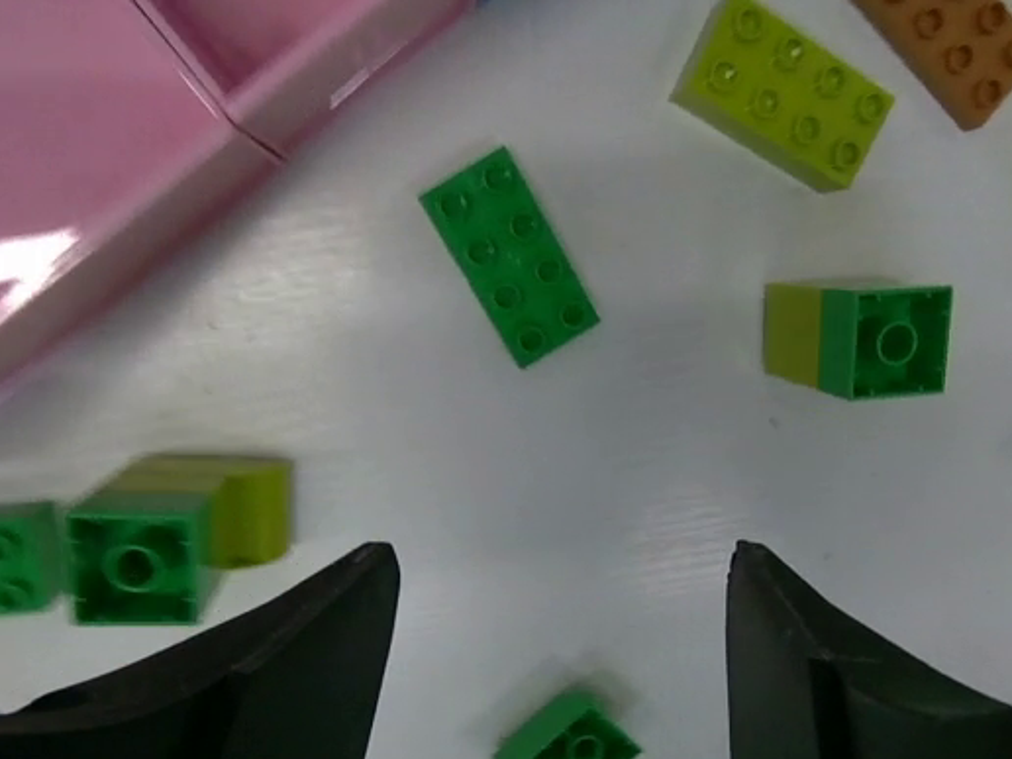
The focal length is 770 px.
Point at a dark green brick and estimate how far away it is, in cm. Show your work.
Position in the image: (510, 255)
Edge pixels: (461, 171), (563, 343)
Apparent size = √((563 − 461)² + (343 − 171)²) = 200 px
Physical size ≈ 6.2 cm
Distance from the camera = focal length × physical size ÷ apparent size = 770 × 6.2 ÷ 200 = 23.9 cm
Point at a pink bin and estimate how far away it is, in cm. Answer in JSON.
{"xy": [75, 138], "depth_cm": 22.0}
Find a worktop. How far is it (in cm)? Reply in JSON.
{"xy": [624, 452], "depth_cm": 28.1}
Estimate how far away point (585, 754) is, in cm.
29.0
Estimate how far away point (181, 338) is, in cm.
24.3
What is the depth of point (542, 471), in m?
0.277
